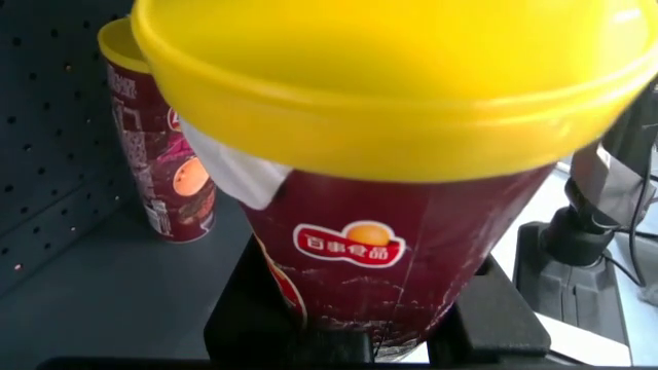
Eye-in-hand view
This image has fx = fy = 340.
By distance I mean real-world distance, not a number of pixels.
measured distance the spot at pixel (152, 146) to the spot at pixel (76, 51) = 9.1 centimeters.
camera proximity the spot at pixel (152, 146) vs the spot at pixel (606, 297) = The spot at pixel (152, 146).
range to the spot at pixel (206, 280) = 31.8 centimeters.
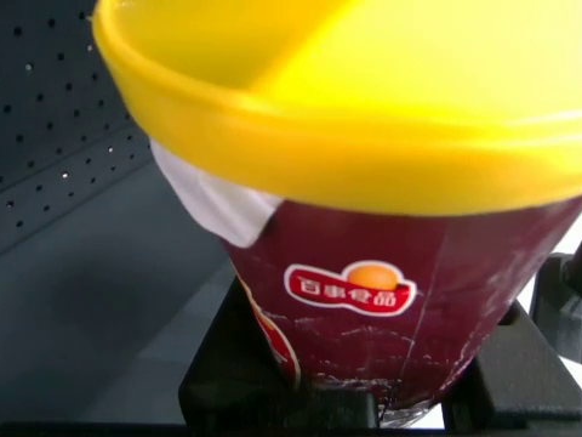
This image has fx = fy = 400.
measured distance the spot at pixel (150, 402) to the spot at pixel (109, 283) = 10.4 centimeters.
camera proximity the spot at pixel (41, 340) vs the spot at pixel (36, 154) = The spot at pixel (41, 340).
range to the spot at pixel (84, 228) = 36.3 centimeters.
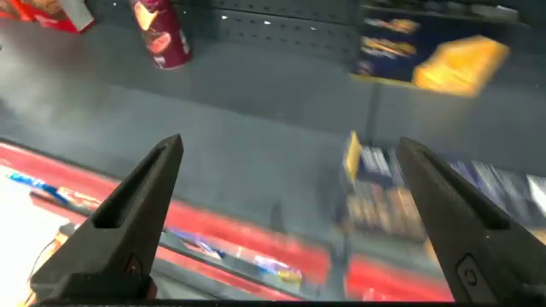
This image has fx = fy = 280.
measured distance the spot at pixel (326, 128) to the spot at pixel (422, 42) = 17.4 centimeters.
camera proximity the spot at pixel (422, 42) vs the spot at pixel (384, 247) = The spot at pixel (384, 247).
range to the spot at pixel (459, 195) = 8.7 centimeters.
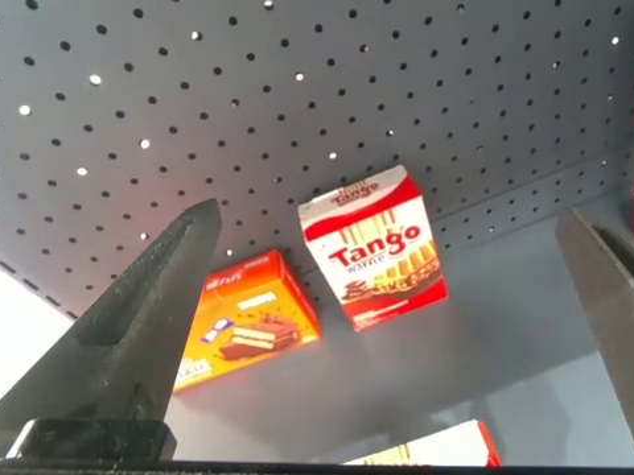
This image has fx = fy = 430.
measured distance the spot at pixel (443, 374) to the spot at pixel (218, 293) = 19.1 centimeters.
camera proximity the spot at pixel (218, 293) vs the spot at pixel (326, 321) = The spot at pixel (218, 293).
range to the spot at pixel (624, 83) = 34.6 centimeters.
